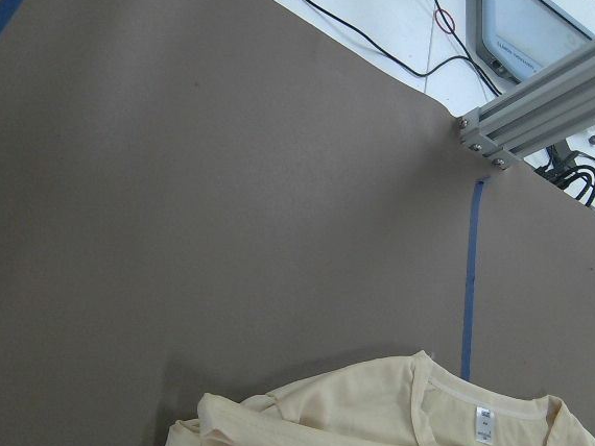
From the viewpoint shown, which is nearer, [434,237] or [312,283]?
[312,283]

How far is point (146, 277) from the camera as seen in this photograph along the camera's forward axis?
11.29 inches

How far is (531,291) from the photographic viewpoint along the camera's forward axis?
47.0 centimetres

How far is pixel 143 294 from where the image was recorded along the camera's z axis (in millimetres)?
283

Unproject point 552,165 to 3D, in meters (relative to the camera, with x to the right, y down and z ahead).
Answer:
(0.390, -0.088, 0.741)

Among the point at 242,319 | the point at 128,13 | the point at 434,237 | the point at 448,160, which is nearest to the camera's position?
the point at 242,319

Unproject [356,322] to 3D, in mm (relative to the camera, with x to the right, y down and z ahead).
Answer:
(43, 73, 353)

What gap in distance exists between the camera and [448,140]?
47.0 centimetres

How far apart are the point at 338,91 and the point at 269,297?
195mm

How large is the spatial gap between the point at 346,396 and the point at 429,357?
3.43 inches

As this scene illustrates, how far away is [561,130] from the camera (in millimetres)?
434

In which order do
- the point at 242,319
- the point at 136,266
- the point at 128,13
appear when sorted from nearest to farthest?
the point at 136,266 < the point at 242,319 < the point at 128,13

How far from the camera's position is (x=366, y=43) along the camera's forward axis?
61.9cm

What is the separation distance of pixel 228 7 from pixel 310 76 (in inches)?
3.29

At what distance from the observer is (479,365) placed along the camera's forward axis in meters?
0.404

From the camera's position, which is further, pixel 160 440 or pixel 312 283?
pixel 312 283

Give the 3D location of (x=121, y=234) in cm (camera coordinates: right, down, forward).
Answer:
(-10.4, 0.7, 28.7)

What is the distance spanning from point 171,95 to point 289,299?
16.1cm

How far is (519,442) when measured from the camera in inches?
15.69

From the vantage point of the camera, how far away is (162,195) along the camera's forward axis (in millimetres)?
307

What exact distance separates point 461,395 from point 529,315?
12.7 cm

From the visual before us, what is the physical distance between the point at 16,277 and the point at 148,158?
0.104 meters

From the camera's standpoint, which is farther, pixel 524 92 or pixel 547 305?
pixel 547 305
